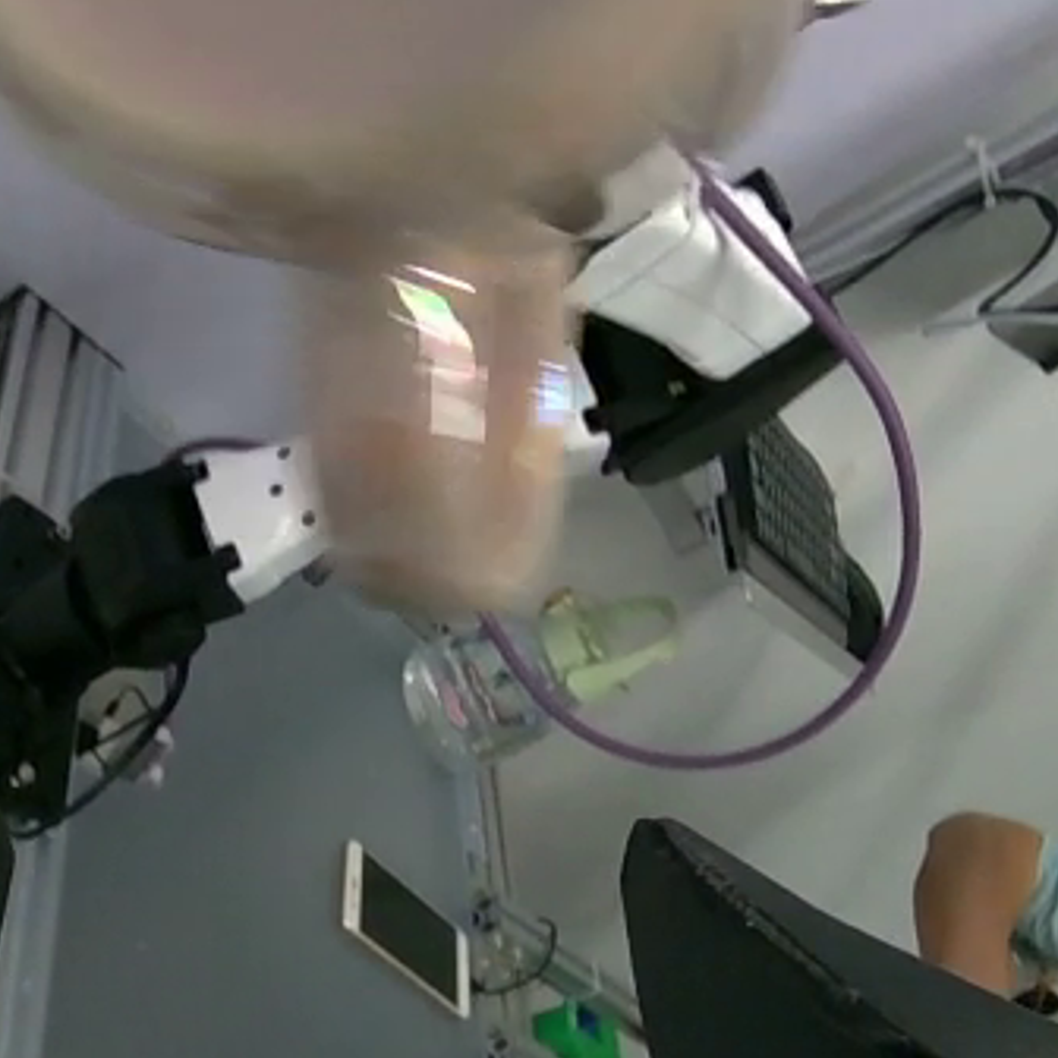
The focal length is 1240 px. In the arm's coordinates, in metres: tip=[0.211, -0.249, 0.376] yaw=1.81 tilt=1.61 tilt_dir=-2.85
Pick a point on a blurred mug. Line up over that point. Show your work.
Blurred mug: pixel (363, 92)
Where the gripper would land: left of the image
Error right in the image ≈ -0.060 m, ignoring height (the point only appears right of the landing spot because of the viewpoint)
Error up in the image ≈ 0.010 m
Image right, in the arm's axes = (cos(yaw), sin(yaw)) = (cos(1.81), sin(1.81)) = (-0.237, 0.972)
Image up, in the arm's axes = (-sin(yaw), cos(yaw)) = (-0.972, -0.237)
Move = error right × image right + error up × image up = -0.060 × (-0.237, 0.972) + 0.010 × (-0.972, -0.237) = (0.004, -0.061) m
Target = tip + move = (0.211, -0.249) + (0.004, -0.061) = (0.215, -0.310) m
Distance to move = √(0.004² + (-0.061)²) = 0.061 m
Already lined up (within 0.02 m)? 0.061 ≥ 0.02, so no
